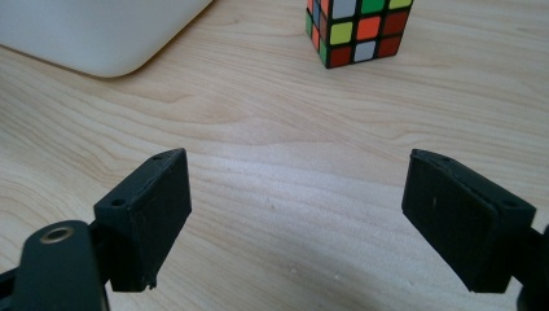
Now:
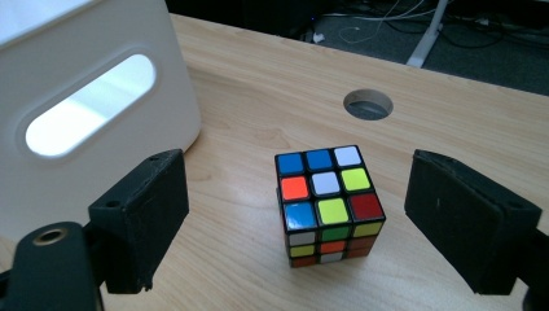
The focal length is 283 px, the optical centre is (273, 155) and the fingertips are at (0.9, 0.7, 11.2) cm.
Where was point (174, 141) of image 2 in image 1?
out of view
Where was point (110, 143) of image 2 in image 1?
out of view
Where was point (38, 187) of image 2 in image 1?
out of view
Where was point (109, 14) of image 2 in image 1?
out of view
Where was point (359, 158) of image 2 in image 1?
out of view
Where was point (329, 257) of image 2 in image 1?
[362, 51]
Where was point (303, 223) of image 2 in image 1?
out of view
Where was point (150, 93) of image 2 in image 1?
out of view
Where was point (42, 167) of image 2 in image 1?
out of view
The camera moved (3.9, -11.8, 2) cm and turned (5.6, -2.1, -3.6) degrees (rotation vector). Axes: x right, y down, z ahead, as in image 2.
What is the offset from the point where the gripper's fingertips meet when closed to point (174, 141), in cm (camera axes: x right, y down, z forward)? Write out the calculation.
In image 1: out of view, so can't triangulate
Estimated depth ≈ 23.3 cm
Right of the camera ≈ -8.3 cm
Down from the camera ≈ -1.1 cm
From the fingertips = (right, down, depth) - fingertips = (-8.3, -1.1, 23.3) - (0.9, 0.7, 11.2) = (-9.2, -1.8, 12.1) cm
Between the fingers? no
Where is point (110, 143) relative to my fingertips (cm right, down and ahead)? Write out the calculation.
In image 1: out of view, so can't triangulate
Estimated depth ≈ 18.0 cm
Right of the camera = (x - centre x) · depth / focal length = (110 - 273) · 18.0 / 283 = -10.4 cm
Down from the camera = (y - centre y) · depth / focal length = (143 - 155) · 18.0 / 283 = -0.8 cm
From the fingertips = (right, down, depth) - fingertips = (-10.4, -0.8, 18.0) - (0.9, 0.7, 11.2) = (-11.3, -1.5, 6.8) cm
Between the fingers? no
